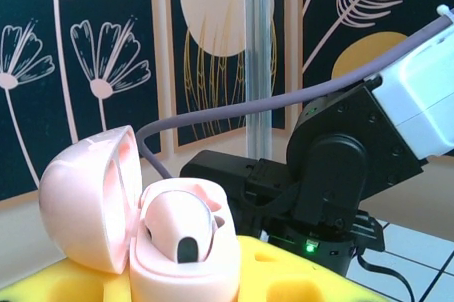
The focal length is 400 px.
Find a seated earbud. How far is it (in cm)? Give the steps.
Pixel: (180, 224)
Opposite edges: (180, 191), (180, 262)
Apparent size = 262 − 191 = 71 px
Physical size ≈ 1.3 cm
Distance from the camera = focal length × physical size / apparent size = 400 × 1.3 / 71 = 7.3 cm
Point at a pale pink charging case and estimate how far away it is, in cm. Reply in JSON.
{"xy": [94, 204], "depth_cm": 6.6}
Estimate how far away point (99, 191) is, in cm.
6.7
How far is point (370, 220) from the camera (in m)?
0.248
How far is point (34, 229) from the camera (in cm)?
58.5
